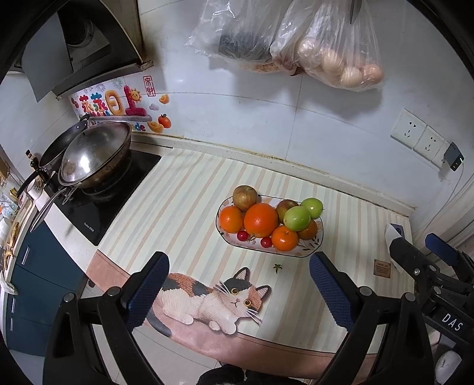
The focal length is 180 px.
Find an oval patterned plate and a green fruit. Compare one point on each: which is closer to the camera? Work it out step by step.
Oval patterned plate: pixel (305, 248), depth: about 41.9 cm
Green fruit: pixel (296, 219), depth: about 37.1 cm
Compare the depths: 37.1 < 41.9
Answer: green fruit
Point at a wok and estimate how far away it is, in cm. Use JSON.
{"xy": [94, 154], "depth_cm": 40.3}
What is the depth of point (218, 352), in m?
0.287
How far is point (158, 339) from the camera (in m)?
0.838
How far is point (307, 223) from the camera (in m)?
0.380
